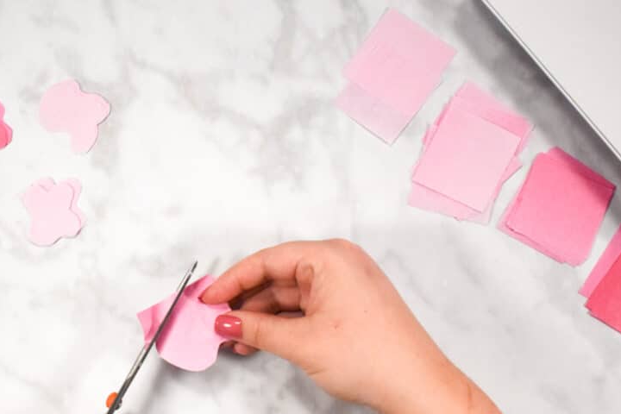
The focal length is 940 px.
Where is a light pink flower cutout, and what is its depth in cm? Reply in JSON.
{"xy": [186, 328], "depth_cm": 56.8}
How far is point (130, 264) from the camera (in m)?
0.605
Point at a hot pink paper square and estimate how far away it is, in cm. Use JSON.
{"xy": [559, 210], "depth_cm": 61.7}
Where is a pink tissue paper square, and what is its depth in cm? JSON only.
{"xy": [392, 74], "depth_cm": 62.9}
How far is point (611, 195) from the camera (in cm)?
61.9
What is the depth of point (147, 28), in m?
0.633
